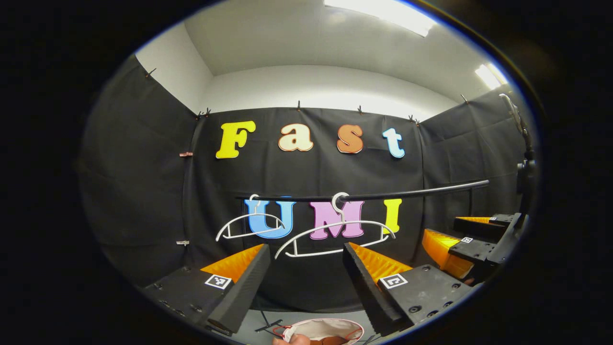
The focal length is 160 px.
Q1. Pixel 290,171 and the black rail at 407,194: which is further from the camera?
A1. Pixel 290,171.

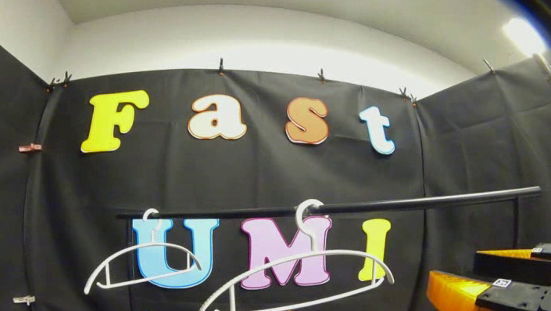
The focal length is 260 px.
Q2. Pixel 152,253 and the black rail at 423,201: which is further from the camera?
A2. Pixel 152,253.

